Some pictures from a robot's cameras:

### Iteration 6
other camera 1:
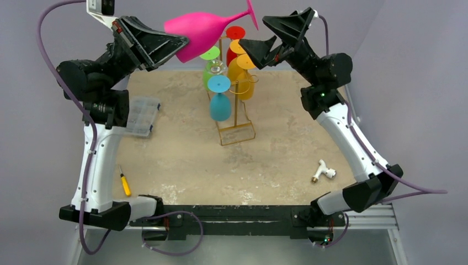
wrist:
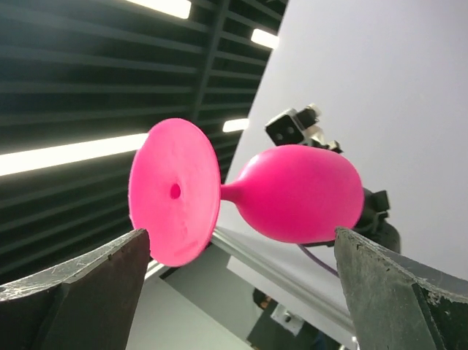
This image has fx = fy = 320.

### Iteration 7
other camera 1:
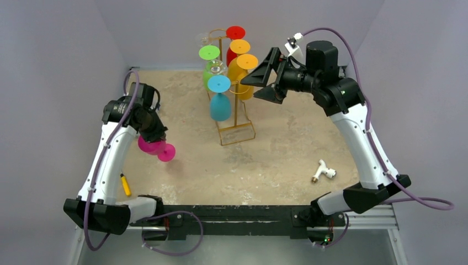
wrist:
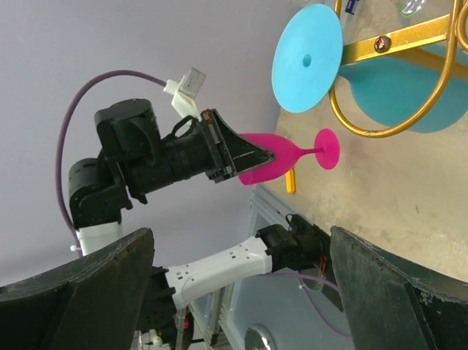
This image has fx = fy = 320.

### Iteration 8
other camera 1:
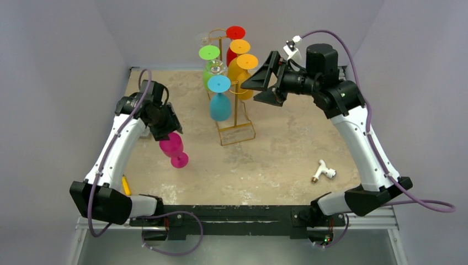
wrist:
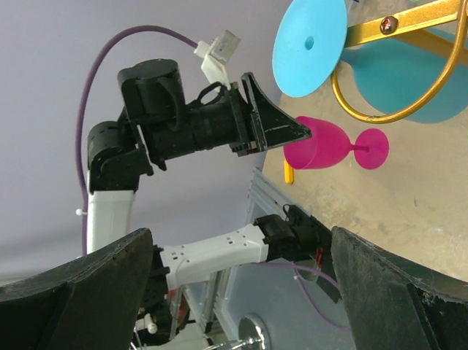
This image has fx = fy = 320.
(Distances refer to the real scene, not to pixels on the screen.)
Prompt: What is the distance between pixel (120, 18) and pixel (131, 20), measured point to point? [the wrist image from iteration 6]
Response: 0.08 meters.

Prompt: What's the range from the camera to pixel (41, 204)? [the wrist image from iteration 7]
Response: 0.71 meters.

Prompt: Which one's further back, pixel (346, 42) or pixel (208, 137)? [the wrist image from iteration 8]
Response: Pixel (208, 137).

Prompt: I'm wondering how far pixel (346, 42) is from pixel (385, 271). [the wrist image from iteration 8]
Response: 0.16 meters.

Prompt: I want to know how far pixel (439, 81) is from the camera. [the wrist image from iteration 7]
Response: 0.15 meters.

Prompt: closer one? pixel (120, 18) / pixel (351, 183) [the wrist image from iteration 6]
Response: Pixel (351, 183).

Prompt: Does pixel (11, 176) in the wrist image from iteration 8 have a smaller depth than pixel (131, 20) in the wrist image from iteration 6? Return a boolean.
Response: True

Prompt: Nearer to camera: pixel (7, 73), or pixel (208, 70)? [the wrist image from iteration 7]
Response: Pixel (7, 73).

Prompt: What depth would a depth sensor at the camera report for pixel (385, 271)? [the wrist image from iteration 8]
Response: 0.09 meters.

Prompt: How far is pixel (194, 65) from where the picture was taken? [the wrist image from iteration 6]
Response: 2.48 meters.

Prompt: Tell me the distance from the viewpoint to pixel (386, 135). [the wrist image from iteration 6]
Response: 0.67 meters.

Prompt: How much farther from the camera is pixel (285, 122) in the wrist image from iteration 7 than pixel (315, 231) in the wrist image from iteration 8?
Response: 0.13 meters.

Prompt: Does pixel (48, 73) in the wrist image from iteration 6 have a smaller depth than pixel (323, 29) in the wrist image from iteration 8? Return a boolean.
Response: False

